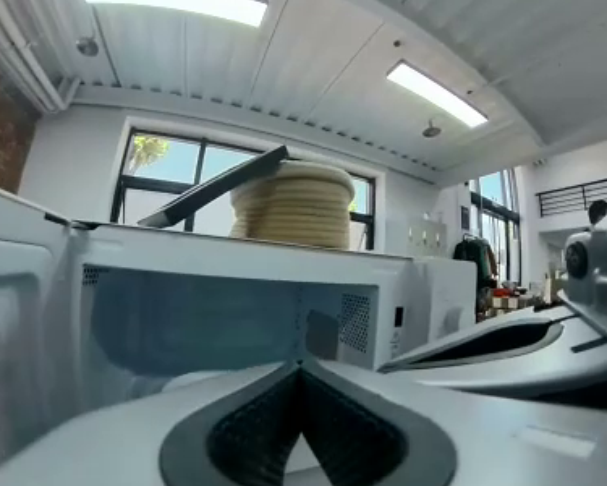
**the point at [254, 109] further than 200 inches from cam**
no

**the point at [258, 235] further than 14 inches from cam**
no

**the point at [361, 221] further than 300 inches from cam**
no

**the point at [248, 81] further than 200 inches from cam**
no

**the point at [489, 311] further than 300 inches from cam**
no

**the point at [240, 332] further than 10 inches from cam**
yes

